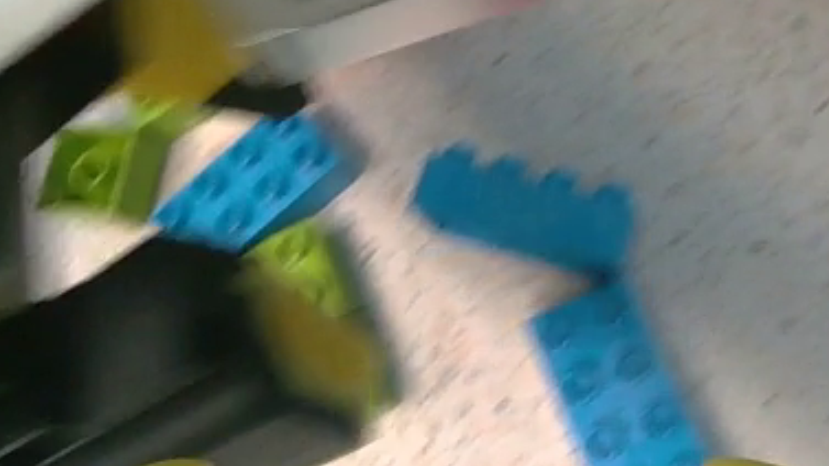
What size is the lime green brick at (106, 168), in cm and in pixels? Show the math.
True size ≈ 3.8 cm
Endpoints: (52, 160), (160, 176)
Size in the image = √((160 − 52)² + (176 − 160)²) = 109 px
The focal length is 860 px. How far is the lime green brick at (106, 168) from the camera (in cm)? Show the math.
Distance = focal length × true size / size in the image = 860 × 3.8 / 109 = 30.0 cm
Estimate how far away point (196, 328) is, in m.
0.11
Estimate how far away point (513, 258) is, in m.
0.28
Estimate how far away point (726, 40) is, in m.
0.28
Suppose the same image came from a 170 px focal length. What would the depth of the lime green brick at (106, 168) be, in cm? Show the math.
Distance = focal length × true size / size in the image = 170 × 3.8 / 109 = 5.9 cm
